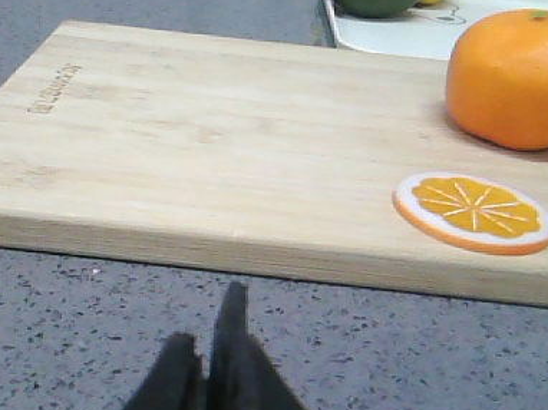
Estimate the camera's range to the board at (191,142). Maybe 31 centimeters.
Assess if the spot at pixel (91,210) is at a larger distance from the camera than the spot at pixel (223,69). No.
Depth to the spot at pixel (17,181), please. About 26 centimeters from the camera.
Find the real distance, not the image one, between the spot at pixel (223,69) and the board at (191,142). approx 10 centimeters
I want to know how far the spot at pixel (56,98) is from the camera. It's 33 centimeters away.
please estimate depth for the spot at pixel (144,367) The spot at pixel (144,367) sits about 20 centimeters away.
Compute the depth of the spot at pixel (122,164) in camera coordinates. 28 centimeters.
